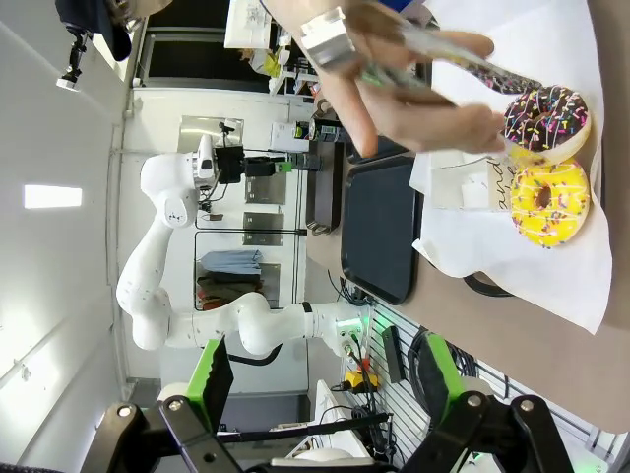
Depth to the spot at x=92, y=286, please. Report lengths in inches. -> 131.7 inches.
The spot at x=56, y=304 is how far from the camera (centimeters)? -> 254.2 centimeters.
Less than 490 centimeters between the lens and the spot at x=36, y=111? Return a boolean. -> True
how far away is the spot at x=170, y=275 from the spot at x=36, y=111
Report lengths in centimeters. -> 281.8 centimeters.
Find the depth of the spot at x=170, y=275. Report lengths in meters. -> 4.476 meters.
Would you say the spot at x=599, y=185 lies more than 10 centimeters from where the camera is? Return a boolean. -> True
